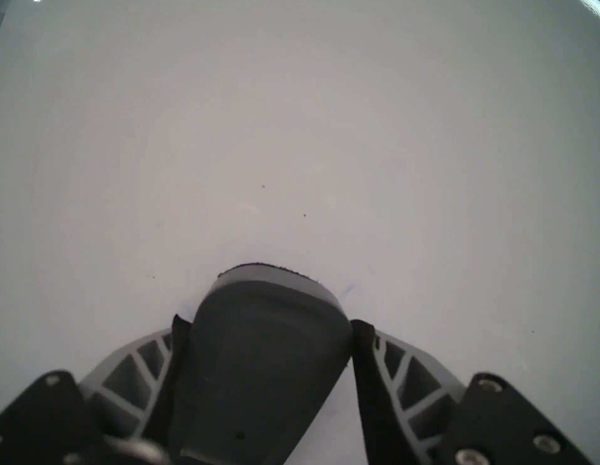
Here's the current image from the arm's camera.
Operator: Camera distance of the whiteboard at pixel <266, 110>?
(A) 13 centimetres (B) 25 centimetres (C) 49 centimetres
Robot: (A) 13 centimetres
Operator: Quick one: the dark grey eraser at pixel <256, 371> nearer the lens than the spot at <73, 314>?
(A) No (B) Yes
Robot: (B) Yes
Operator: Which has the lower depth value, the spot at <513, 379> or the spot at <419, 374>?
(A) the spot at <513, 379> (B) the spot at <419, 374>
Robot: (B) the spot at <419, 374>
Operator: i need the depth for the spot at <392, 316>
(A) 7 centimetres (B) 14 centimetres
Robot: (B) 14 centimetres
